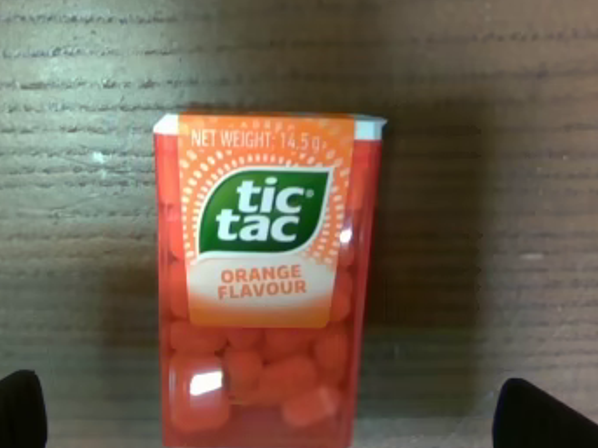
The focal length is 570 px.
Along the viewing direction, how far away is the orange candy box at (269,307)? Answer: Roughly 9.9 cm.
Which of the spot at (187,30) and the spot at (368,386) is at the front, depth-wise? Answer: The spot at (187,30) is nearer.
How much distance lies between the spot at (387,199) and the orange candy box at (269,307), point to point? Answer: Looks like 3.5 cm.
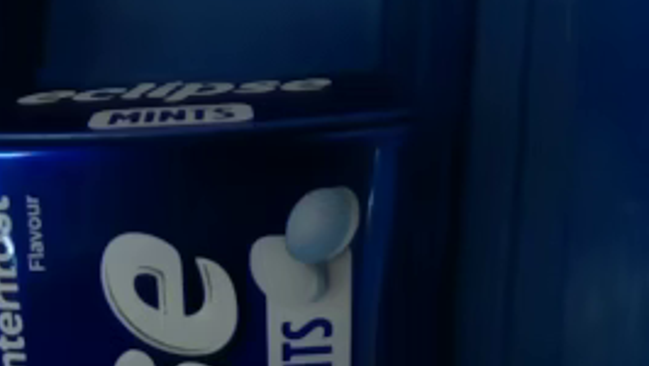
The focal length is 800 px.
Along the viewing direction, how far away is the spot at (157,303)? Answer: Roughly 6.6 cm.
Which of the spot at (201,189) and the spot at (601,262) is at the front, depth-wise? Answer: The spot at (201,189) is nearer.
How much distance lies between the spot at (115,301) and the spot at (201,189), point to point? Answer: Looks like 1.2 cm.
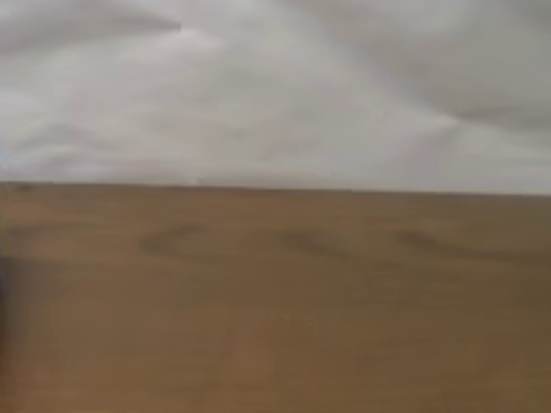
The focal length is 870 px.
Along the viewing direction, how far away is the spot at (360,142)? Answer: Roughly 61.9 cm.
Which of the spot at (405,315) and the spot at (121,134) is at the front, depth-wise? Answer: The spot at (405,315) is nearer.
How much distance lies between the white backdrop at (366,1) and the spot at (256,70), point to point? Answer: Looks like 7.8 cm.
